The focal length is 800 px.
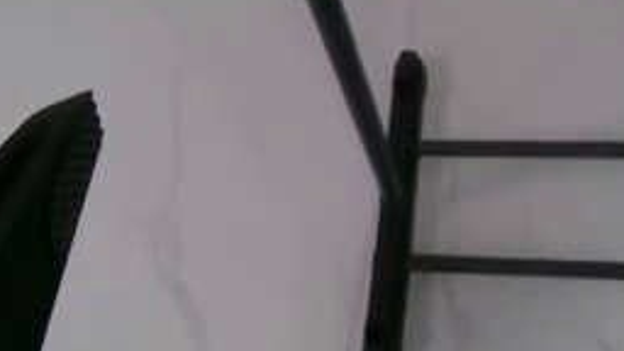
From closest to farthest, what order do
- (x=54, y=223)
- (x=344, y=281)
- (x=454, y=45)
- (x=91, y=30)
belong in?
(x=54, y=223) → (x=344, y=281) → (x=454, y=45) → (x=91, y=30)

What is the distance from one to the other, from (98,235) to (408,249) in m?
0.387

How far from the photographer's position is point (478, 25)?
1000mm

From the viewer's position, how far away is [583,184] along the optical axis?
2.855 ft

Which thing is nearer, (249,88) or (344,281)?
(344,281)

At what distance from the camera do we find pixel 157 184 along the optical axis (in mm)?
1002

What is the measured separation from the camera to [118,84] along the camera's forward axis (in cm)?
109.1

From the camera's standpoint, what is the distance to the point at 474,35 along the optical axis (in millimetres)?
994

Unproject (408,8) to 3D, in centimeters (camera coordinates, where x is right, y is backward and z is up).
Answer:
(12.8, -103.8, 22.1)

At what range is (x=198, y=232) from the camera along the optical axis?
957mm

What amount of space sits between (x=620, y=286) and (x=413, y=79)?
1.093 feet

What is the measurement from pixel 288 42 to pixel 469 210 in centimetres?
34.5

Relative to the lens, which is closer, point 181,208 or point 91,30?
point 181,208

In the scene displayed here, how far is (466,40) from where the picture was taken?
99.3 cm

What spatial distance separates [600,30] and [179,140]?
0.547 m

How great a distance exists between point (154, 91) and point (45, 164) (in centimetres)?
88.8

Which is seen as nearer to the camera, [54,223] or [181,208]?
[54,223]

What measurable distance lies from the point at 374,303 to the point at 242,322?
15.8cm

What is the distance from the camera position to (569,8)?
0.980 m

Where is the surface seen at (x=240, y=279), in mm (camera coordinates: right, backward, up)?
(-82, -917, -119)

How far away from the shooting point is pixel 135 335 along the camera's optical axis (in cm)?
91.7

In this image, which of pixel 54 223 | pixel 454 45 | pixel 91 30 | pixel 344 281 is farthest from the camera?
pixel 91 30

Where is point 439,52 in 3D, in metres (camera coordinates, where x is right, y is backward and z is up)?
(0.163, -0.995, 0.156)
